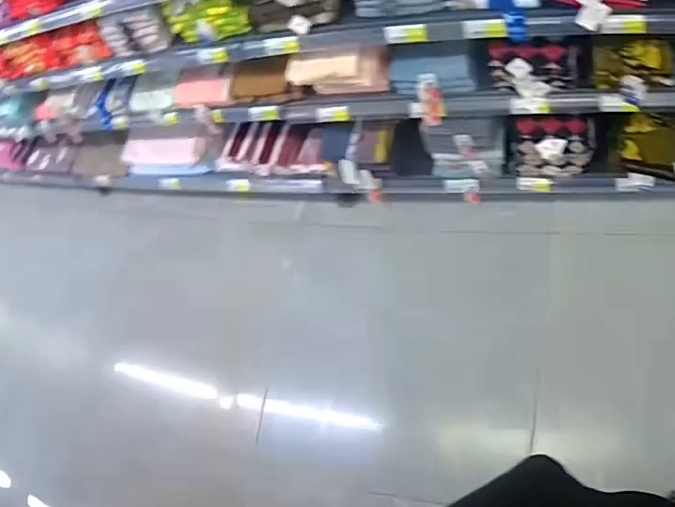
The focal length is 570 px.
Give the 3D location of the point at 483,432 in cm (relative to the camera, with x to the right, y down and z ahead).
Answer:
(38.8, 51.2, 151.2)

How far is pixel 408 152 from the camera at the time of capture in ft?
5.711

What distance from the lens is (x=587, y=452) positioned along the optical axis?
1361 mm

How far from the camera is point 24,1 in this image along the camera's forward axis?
4.407 feet

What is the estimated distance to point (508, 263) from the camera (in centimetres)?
167.5

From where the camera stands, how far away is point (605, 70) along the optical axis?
1054 millimetres

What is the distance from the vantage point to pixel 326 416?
1.747 m

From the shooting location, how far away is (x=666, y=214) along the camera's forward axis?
1.467m

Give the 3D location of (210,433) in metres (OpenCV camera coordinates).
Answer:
(-0.433, 0.600, 1.803)

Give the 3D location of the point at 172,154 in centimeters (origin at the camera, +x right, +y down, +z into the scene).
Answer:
(-59.3, -33.0, 195.1)

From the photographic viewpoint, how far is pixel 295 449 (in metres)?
1.699

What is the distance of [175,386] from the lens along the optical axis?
1.943 meters
